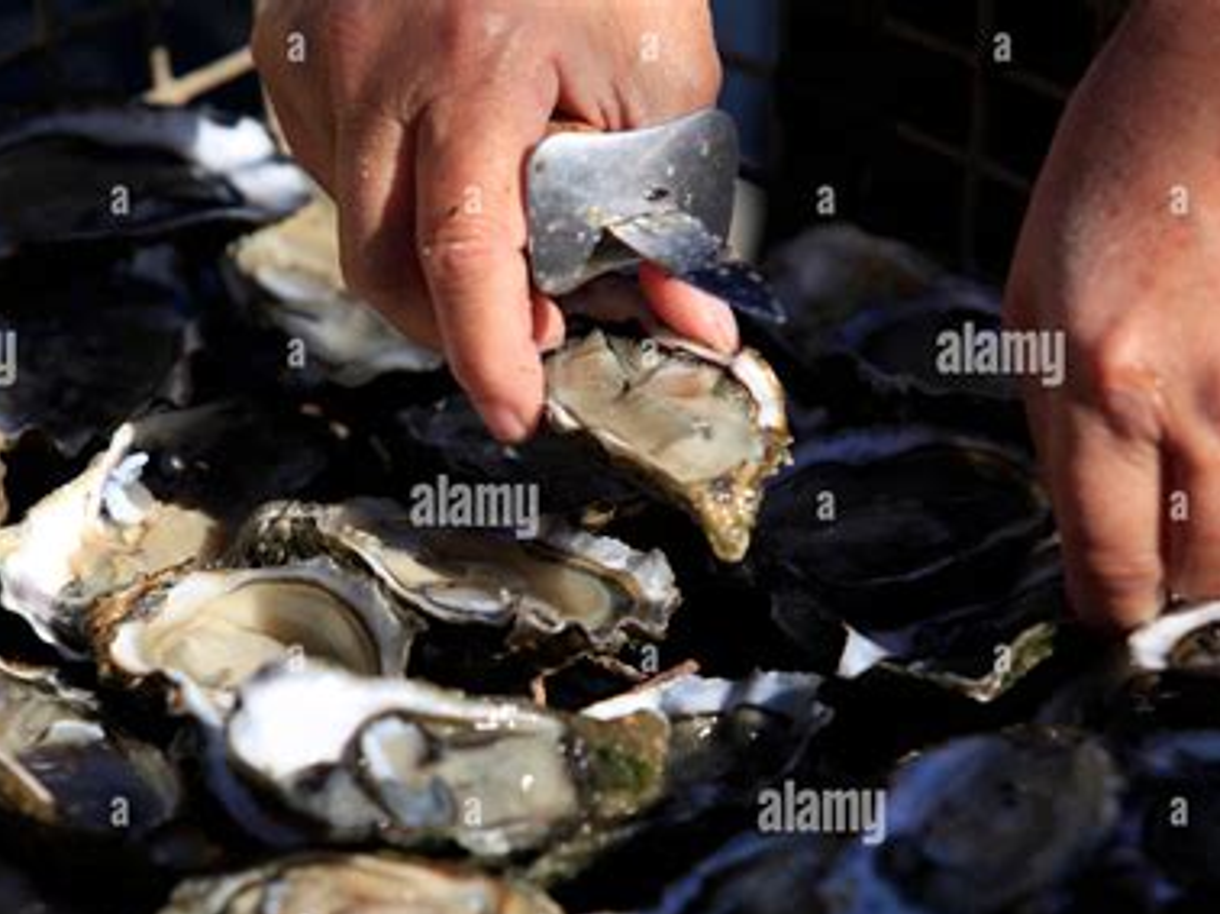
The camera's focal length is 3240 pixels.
How far is the open oyster at (430, 763) from where the picture was taken?
Answer:
~718 mm.
Please tell me how long the open oyster at (430, 763) is.
Answer:
~100 mm.
